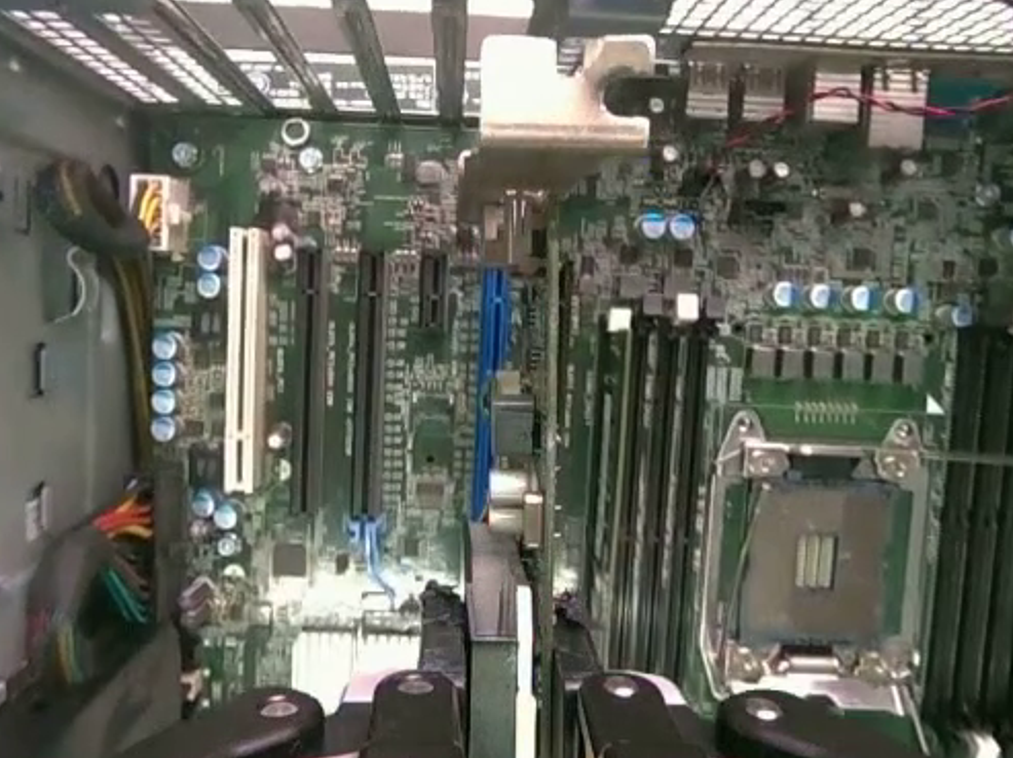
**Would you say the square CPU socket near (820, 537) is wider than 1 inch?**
Yep

